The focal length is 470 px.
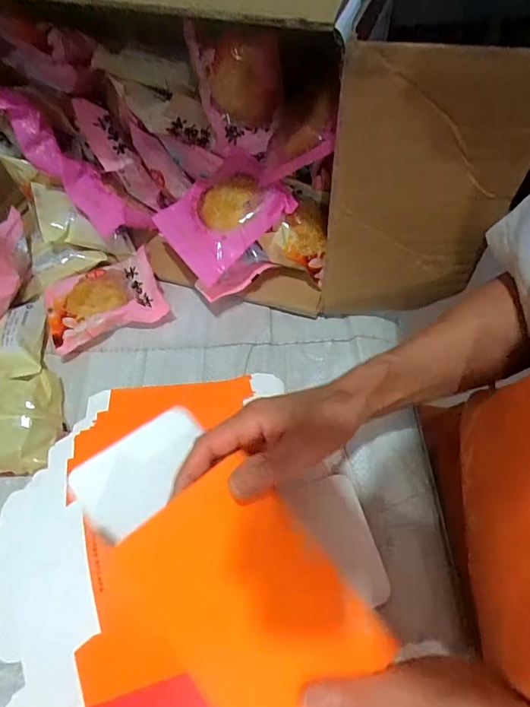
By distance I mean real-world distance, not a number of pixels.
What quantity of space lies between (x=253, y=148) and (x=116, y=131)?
14.8 centimetres

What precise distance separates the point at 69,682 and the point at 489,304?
411mm

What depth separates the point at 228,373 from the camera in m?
0.47

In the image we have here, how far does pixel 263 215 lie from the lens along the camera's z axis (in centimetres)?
45.7

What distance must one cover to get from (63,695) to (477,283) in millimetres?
460

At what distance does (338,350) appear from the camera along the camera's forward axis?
47.8 centimetres

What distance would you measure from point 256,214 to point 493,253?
21.2 cm

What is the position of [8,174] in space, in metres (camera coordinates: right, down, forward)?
(-0.290, -0.202, 0.537)

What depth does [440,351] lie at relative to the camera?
1.162 feet

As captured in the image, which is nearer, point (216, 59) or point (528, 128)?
point (528, 128)

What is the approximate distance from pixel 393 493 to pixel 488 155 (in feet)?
0.87

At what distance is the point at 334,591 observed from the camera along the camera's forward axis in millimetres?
282

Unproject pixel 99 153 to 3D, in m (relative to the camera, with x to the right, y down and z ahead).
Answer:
(-0.178, -0.215, 0.511)

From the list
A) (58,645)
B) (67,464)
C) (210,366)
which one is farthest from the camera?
(210,366)

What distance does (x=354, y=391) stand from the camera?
0.32 meters

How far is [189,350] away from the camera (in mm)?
495

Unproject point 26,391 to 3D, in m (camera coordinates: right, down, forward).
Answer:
(-0.220, 0.035, 0.438)

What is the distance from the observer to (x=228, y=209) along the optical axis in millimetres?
456

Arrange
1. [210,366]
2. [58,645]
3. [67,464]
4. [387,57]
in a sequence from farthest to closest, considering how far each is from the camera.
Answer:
[210,366]
[67,464]
[58,645]
[387,57]

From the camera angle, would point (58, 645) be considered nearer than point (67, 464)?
Yes

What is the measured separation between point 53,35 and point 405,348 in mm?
460

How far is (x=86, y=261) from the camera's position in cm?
52.8

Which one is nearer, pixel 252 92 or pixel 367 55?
pixel 367 55
